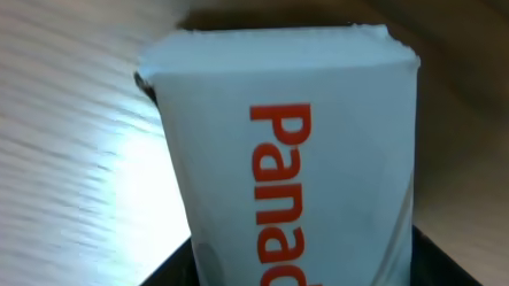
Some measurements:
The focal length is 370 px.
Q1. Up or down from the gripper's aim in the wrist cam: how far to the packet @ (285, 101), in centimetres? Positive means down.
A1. -4.7

